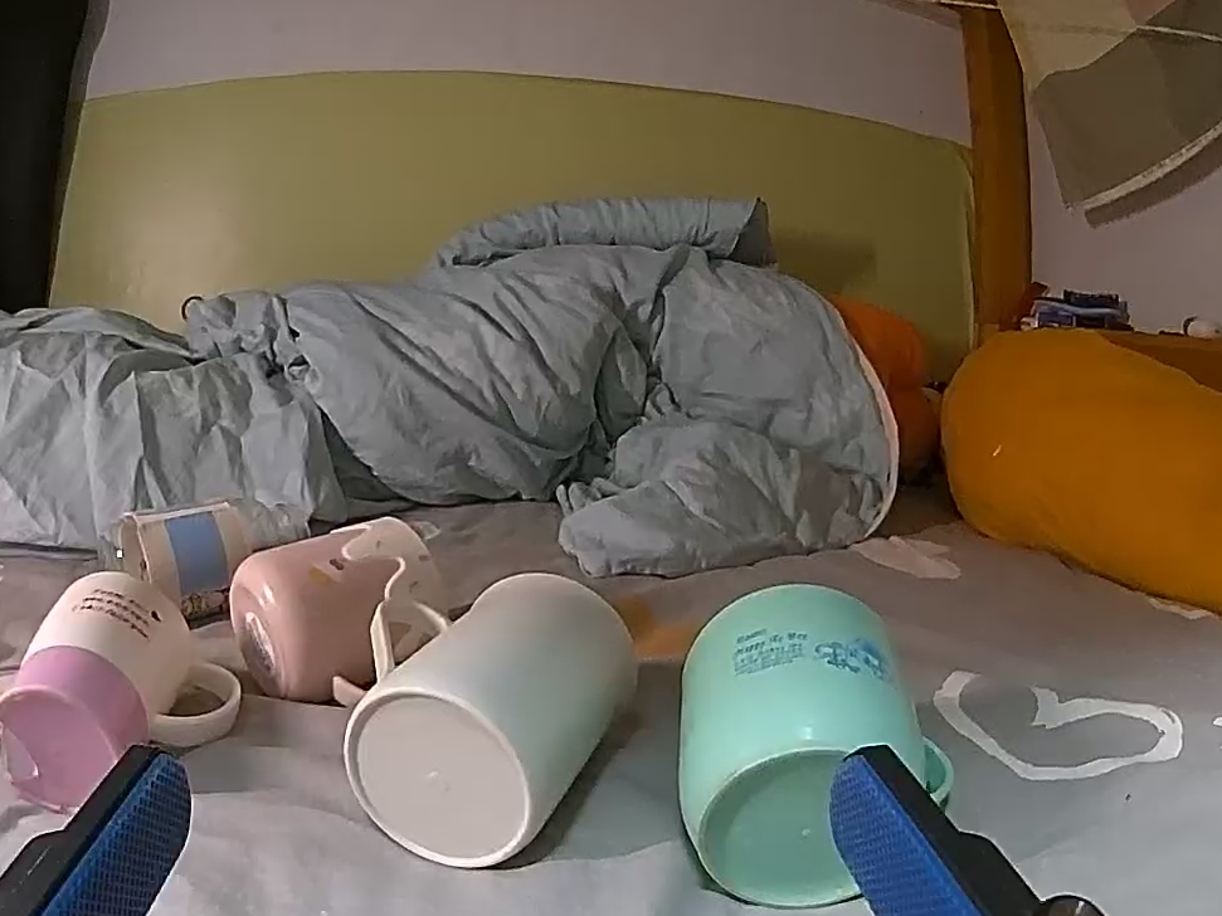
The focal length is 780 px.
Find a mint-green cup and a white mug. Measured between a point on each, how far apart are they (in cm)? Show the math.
Mint-green cup: pixel (788, 680), depth ≈ 22.7 cm
White mug: pixel (473, 736), depth ≈ 23.8 cm
Offset across the image ≈ 10.0 cm
Depth offset = 23.8 - 22.7 = 1.1 cm
Total distance = √(offset across the image² + depth offset²) = √(10.0² + 1.1²) = 10.1 cm
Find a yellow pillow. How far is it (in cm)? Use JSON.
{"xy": [1089, 453], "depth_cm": 55.6}
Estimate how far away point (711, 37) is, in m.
0.957
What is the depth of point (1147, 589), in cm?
50.2
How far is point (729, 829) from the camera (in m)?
0.220
